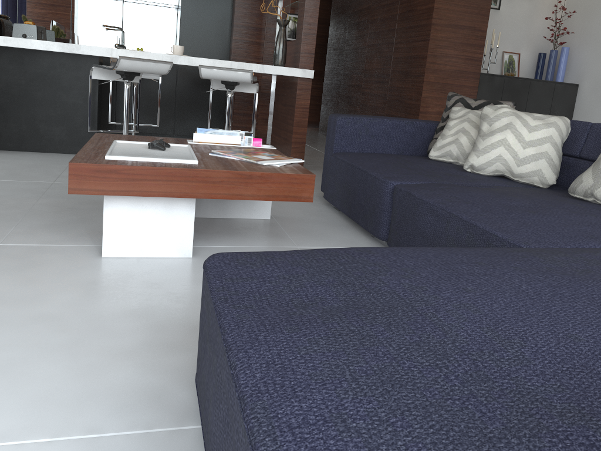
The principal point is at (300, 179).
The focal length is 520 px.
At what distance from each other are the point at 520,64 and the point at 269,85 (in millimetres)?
2555

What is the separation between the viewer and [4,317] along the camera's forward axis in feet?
4.27

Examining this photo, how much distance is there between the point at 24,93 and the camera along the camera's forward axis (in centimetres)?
354

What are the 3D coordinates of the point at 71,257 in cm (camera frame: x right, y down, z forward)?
(-77, 26, 175)

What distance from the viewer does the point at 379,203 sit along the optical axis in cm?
220

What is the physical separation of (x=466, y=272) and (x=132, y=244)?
120 centimetres

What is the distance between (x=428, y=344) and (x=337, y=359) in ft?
0.45

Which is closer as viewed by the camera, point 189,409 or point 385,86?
point 189,409

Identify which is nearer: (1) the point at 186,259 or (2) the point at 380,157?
(1) the point at 186,259

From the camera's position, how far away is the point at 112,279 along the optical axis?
160 cm

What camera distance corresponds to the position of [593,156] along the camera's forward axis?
2.25 meters

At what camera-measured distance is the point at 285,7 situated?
432cm

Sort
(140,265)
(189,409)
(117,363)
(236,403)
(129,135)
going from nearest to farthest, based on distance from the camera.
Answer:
(236,403) → (189,409) → (117,363) → (140,265) → (129,135)

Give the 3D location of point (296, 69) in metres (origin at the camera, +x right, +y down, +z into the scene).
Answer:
(-0.03, -0.81, 3.80)

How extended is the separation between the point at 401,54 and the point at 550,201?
3.38m

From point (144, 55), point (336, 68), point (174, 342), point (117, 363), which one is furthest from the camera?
point (336, 68)

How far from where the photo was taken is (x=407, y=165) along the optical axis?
2480 millimetres

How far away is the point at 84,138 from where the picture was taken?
3.70 metres

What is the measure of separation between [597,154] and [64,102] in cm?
326

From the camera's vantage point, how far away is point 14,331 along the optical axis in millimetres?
1241

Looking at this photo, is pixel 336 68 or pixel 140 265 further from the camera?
pixel 336 68

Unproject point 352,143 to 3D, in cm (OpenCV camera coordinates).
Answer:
(29, -20, 294)

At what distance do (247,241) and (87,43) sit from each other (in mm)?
4209
